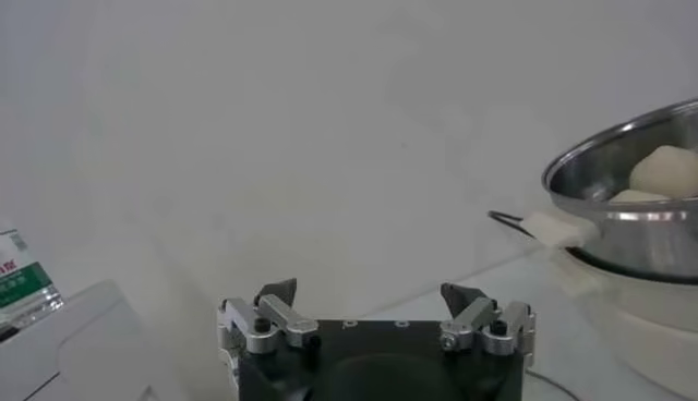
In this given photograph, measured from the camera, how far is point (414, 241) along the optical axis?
709 mm

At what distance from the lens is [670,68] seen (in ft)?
2.020

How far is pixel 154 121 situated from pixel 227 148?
143mm

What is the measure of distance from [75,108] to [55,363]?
0.446 meters

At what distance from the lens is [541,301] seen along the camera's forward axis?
1.902ft

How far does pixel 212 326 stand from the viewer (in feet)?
2.521

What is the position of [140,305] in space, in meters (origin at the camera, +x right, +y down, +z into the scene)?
(-0.451, 0.222, 0.761)

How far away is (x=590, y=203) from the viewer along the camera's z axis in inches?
13.57

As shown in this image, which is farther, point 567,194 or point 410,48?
point 410,48

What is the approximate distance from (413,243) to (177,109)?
1.683 ft

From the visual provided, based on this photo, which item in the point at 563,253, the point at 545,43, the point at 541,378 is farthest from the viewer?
the point at 545,43

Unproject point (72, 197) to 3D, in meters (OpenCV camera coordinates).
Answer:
(-0.552, -0.008, 0.704)

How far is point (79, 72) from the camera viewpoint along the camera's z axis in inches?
25.37

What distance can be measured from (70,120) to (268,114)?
14.87 inches

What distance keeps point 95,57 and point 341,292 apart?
63.6cm

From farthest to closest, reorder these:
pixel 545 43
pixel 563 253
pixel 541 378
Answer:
pixel 545 43
pixel 541 378
pixel 563 253

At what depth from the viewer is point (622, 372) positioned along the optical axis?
41.5 cm

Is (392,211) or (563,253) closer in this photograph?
(563,253)

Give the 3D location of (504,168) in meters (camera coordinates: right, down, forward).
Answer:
(0.287, -0.063, 0.667)

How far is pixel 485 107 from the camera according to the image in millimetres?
639

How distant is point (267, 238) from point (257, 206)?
0.067 metres

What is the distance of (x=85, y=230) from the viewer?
2.365 ft

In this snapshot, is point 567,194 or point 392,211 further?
point 392,211
